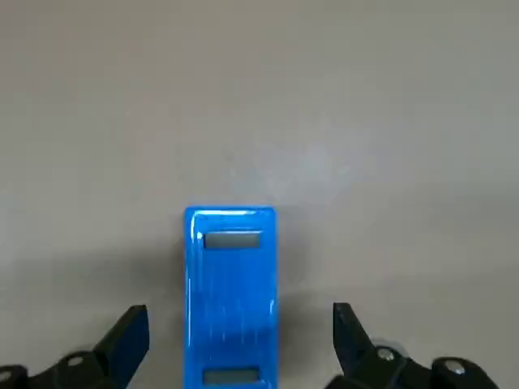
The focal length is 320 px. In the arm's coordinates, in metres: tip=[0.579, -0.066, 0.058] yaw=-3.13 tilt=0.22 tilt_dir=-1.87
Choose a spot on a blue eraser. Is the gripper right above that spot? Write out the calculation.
Blue eraser: pixel (231, 301)
Spot straight below the gripper: (243, 299)
Gap right in the picture ≈ -0.006 m
Gap up in the picture ≈ 0.000 m
Picture right, in the arm's axes = (cos(yaw), sin(yaw)) = (cos(-3.13), sin(-3.13)) = (-1.000, -0.012)
Picture up, in the arm's axes = (-sin(yaw), cos(yaw)) = (0.012, -1.000)
Move = gap right × picture right + gap up × picture up = -0.006 × (-1.000, -0.012) + 0.000 × (0.012, -1.000) = (0.006, 0.000) m
New position = tip + move = (0.579, -0.066) + (0.006, 0.000) = (0.585, -0.066) m
Distance to move = √(0.006² + 0.000²) = 0.006 m
Lined up (within 0.02 m)? 0.006 < 0.02, so yes
